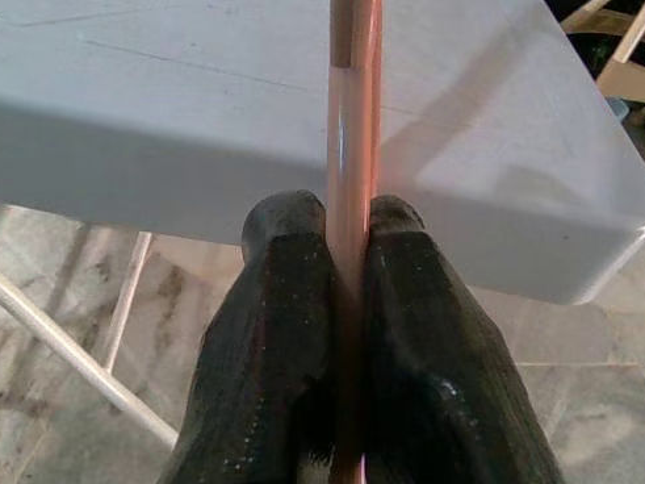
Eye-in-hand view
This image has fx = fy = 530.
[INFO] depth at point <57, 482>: 0.740 m
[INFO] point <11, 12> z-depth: 0.154 m
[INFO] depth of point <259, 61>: 0.169 m
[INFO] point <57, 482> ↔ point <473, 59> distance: 0.792 m
